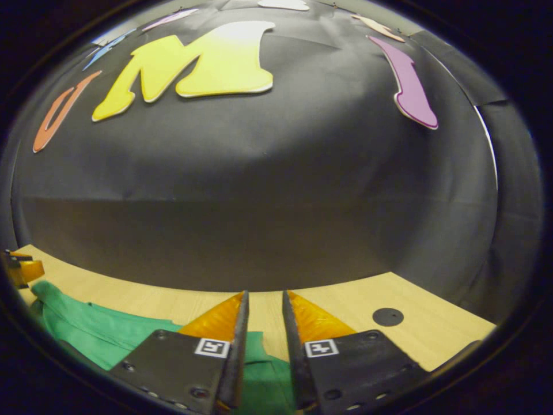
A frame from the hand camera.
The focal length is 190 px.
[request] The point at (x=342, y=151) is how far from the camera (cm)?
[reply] 23.3 cm
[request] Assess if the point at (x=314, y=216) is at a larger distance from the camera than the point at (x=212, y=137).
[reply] yep
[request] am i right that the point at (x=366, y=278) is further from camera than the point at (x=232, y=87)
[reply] yep
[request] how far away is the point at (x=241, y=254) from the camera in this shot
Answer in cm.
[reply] 25.5 cm
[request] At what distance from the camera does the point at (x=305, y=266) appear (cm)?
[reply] 28.5 cm
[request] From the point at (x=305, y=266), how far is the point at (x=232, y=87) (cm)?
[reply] 32.8 cm
